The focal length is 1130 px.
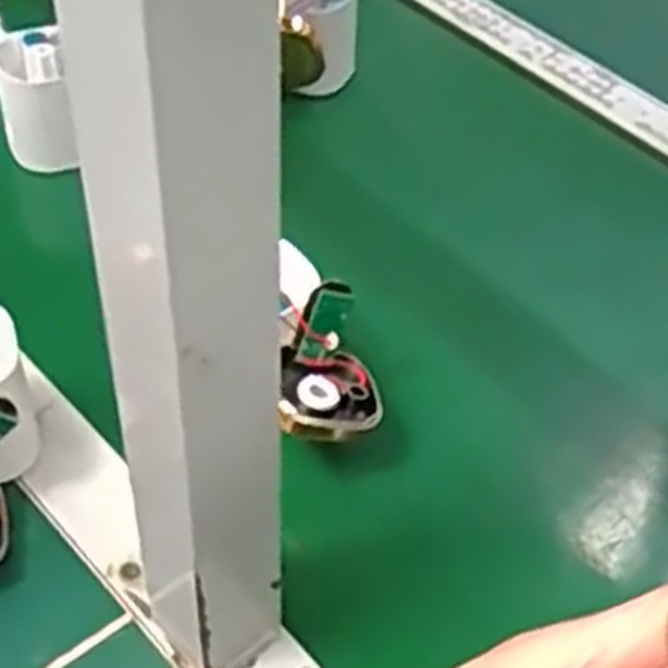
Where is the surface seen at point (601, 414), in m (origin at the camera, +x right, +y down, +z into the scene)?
(0.147, 0.044, 0.607)

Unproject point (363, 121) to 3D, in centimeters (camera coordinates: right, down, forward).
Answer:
(2.0, -13.8, 73.5)

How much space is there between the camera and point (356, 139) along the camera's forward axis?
0.720m

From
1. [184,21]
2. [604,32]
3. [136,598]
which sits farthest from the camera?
[604,32]

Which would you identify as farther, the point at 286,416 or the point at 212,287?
the point at 286,416

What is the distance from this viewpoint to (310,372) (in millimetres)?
532

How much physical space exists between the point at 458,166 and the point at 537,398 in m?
0.177

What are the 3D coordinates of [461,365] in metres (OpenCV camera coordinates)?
(0.069, 0.017, 0.611)

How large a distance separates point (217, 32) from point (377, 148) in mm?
461

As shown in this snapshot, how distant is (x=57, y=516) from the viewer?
51.6 centimetres

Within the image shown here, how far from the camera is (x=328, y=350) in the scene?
0.532 m

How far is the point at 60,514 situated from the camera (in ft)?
1.694

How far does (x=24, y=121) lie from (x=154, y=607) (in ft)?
1.114

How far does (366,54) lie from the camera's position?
760 millimetres

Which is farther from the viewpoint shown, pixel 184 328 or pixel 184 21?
pixel 184 328

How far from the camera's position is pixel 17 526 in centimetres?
49.4

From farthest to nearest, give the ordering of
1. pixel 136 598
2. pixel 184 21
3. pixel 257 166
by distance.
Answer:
pixel 136 598 → pixel 257 166 → pixel 184 21

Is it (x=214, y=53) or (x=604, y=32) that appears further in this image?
(x=604, y=32)

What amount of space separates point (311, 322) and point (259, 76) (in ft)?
0.810

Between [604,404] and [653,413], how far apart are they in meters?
0.028

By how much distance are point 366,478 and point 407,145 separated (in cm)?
26.3

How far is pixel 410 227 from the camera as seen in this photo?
0.672 m

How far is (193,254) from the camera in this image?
0.298 m
